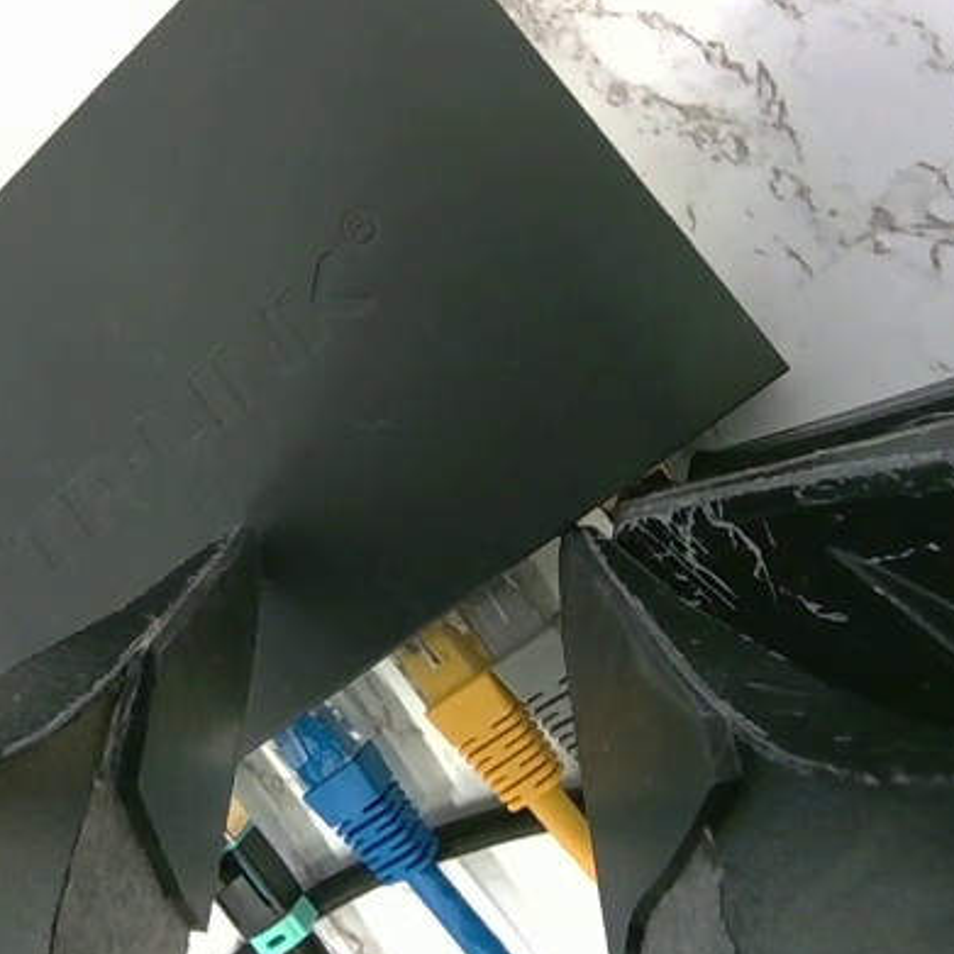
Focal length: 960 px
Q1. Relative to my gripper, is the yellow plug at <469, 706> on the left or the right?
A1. right

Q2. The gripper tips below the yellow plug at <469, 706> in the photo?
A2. no

